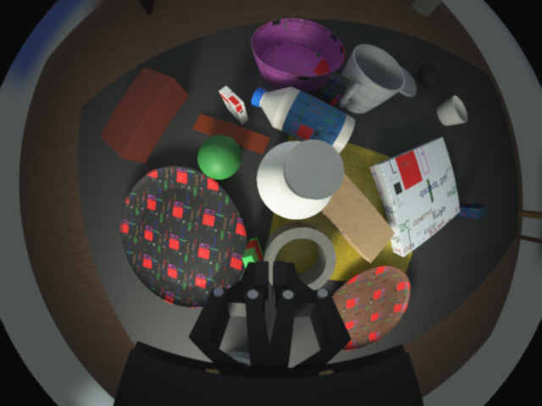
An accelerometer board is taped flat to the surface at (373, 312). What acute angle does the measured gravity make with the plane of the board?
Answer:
About 90°.
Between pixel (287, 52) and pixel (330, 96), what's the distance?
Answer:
About 16.3 cm.
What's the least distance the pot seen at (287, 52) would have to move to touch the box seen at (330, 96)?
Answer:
About 1.6 cm.
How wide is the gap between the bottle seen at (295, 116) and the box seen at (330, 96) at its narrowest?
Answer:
About 0.5 cm.
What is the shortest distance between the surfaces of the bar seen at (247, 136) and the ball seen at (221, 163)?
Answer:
About 1.0 cm.
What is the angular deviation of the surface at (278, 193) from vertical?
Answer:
About 26°.
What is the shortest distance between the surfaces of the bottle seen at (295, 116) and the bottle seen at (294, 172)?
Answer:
About 4.0 cm.
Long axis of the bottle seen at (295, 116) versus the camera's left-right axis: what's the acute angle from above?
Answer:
About 26°.
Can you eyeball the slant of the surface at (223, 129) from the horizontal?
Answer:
About 0°.
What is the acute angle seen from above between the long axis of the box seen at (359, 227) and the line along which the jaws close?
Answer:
About 43°.
